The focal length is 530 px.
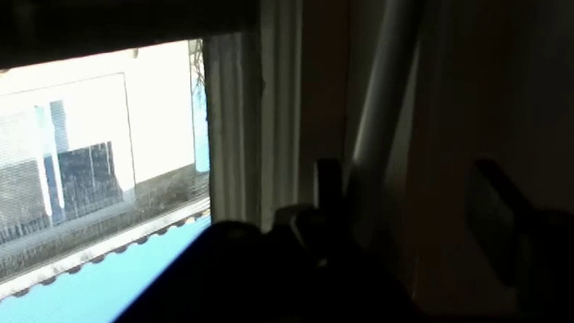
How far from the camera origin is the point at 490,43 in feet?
0.979

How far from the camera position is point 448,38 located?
0.269m

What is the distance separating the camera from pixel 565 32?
0.954 feet

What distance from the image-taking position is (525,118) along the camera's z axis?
320mm

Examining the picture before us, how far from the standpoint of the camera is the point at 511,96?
12.64 inches

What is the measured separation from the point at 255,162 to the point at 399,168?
8.1 cm

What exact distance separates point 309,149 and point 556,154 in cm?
15.1

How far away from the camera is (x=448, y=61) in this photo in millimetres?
275

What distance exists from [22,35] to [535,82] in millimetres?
269

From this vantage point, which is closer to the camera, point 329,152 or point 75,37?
point 75,37

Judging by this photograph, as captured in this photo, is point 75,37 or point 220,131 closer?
point 75,37

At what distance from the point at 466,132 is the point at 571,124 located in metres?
0.059

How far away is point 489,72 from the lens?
307mm

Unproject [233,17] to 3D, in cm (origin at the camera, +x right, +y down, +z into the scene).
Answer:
(-2.7, -7.2, 26.3)

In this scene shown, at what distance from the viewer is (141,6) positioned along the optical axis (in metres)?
0.228

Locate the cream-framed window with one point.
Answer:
[19, 18]

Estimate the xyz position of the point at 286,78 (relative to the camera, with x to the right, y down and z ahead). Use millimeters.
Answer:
(0, -42, 271)
